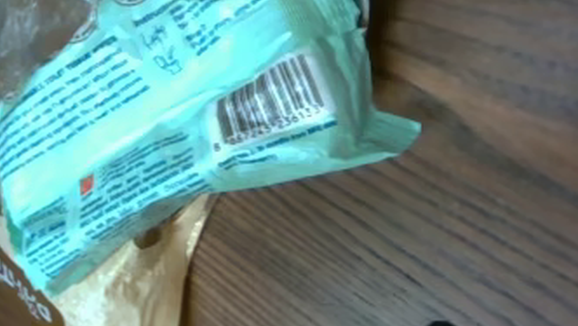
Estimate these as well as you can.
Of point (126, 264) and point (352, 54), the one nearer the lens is point (352, 54).
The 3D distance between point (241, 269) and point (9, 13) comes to 5 inches.
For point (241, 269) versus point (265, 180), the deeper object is point (241, 269).
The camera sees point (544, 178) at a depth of 6 inches.
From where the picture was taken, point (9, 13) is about 7 inches away.
